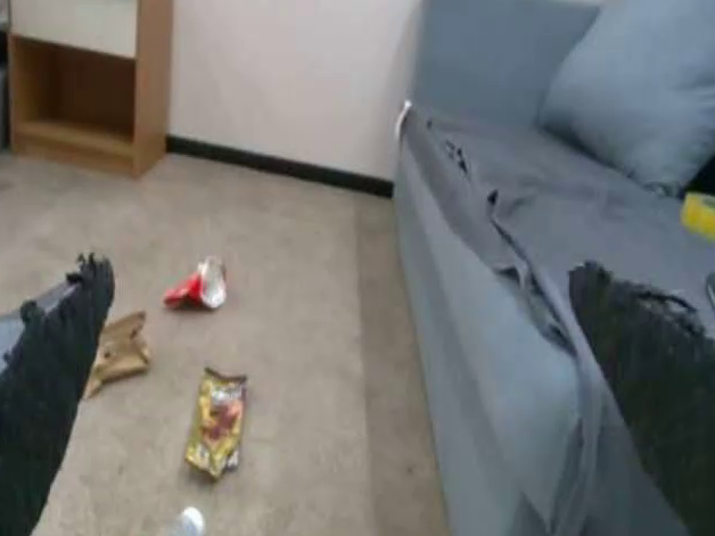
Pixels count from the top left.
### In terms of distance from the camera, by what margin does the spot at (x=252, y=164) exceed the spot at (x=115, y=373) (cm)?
110.6 cm

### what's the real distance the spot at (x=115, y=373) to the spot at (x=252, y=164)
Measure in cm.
117.9 cm

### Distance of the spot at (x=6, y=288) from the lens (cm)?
101.6 cm

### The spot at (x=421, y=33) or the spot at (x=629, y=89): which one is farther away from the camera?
the spot at (x=421, y=33)

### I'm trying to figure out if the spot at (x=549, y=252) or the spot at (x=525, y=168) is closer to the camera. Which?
the spot at (x=549, y=252)

